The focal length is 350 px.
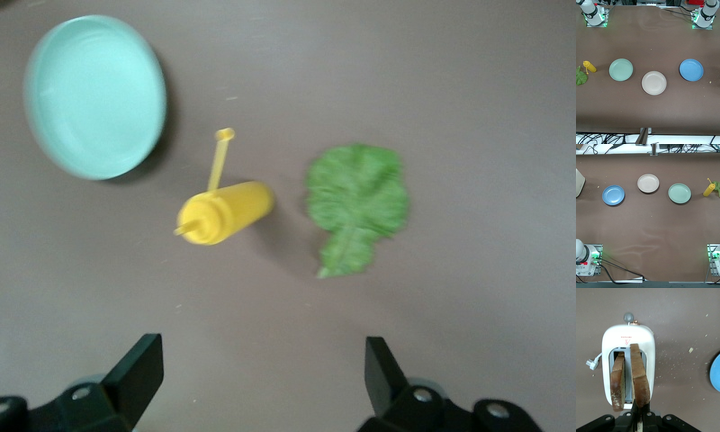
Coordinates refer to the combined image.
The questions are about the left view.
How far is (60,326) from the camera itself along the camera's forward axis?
22.04 inches

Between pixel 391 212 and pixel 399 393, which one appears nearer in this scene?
pixel 399 393

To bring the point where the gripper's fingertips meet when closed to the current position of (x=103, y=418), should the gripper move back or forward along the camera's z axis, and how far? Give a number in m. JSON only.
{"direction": "back", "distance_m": 0.072}

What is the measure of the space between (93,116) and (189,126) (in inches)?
5.65

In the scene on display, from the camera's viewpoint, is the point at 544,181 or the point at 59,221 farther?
the point at 59,221

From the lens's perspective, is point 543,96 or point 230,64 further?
point 230,64

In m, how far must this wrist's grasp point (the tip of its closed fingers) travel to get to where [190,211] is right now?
0.170

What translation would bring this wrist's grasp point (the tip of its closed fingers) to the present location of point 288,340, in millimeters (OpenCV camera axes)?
(8, 107, 306)

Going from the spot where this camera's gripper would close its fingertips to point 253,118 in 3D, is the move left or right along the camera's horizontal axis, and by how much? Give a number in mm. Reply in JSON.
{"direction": "left", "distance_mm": 35}

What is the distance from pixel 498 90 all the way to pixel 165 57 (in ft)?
1.284

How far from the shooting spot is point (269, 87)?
0.417m

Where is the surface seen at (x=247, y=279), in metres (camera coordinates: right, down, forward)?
(-0.057, 0.083, 0.469)

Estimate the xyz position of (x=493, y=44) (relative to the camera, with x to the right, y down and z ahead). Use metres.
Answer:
(0.210, -0.179, 0.357)

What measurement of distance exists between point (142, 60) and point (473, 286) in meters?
0.490

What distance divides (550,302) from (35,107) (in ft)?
2.262

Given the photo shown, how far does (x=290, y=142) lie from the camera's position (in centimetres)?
42.3

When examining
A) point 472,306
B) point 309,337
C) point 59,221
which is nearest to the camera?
point 472,306

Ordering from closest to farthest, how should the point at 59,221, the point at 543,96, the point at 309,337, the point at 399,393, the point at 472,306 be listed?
the point at 399,393
the point at 543,96
the point at 472,306
the point at 309,337
the point at 59,221

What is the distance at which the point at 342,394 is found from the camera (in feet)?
1.527

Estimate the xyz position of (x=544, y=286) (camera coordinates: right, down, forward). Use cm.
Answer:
(28.4, 7.7, 38.6)

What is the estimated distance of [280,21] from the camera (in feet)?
1.316

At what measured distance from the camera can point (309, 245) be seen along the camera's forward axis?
44.1 cm

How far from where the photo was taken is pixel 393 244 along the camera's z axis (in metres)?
0.417

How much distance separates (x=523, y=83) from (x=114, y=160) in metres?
0.499

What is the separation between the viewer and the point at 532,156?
0.367 metres

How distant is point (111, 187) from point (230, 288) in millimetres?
224

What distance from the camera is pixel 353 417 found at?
0.468 m
